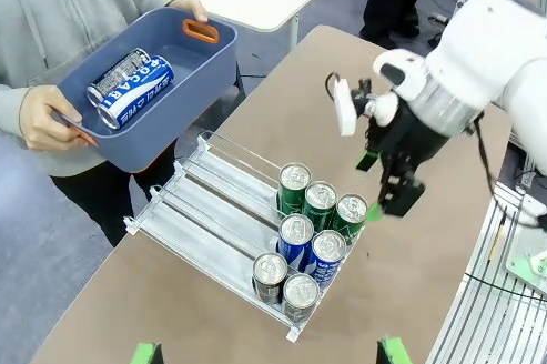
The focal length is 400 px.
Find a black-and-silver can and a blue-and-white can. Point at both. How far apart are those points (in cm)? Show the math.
Black-and-silver can: pixel (271, 268), depth ≈ 58.3 cm
Blue-and-white can: pixel (295, 226), depth ≈ 59.3 cm
Gap across the image ≈ 7.0 cm
Depth gap = 59.3 − 58.3 = 1.0 cm
Distance = √(gap across the image² + depth gap²) = √(7.0² + 1.0²) = 7.1 cm
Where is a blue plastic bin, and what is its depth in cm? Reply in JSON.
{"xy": [199, 49], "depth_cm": 65.7}
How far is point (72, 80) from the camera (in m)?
0.55
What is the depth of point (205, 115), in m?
1.81
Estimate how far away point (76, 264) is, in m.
1.65
